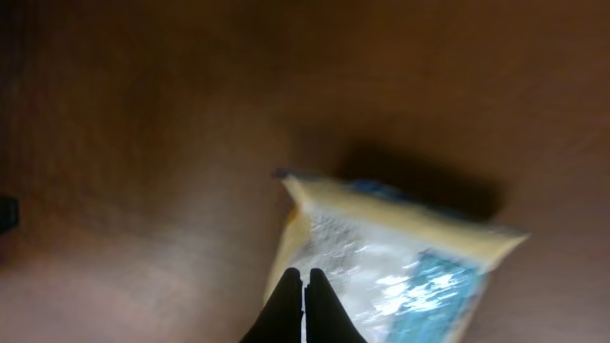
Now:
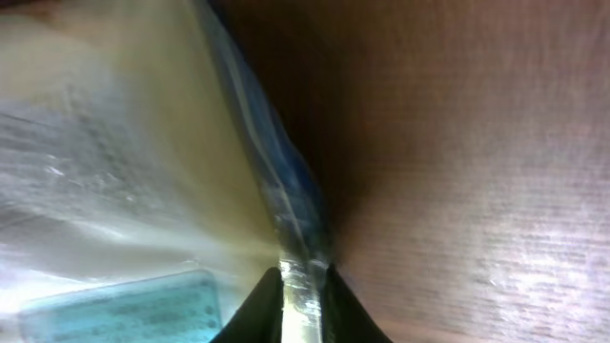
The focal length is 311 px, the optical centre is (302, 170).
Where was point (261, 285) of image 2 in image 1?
on the gripper
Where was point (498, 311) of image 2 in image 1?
out of view
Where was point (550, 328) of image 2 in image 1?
out of view
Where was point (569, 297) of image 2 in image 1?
out of view
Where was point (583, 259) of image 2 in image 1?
out of view
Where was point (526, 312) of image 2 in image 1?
out of view
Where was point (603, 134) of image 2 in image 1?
out of view
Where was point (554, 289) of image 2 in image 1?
out of view
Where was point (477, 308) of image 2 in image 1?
out of view
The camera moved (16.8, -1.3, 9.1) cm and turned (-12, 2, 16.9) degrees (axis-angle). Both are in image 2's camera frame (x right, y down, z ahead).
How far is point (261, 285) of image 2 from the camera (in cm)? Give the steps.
In image 1: it moves with the camera, so can't triangulate
Depth by eye ≈ 8.0 cm
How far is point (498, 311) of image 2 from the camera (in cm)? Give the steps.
In image 1: out of view, so can't triangulate
Depth by eye ≈ 8.4 cm
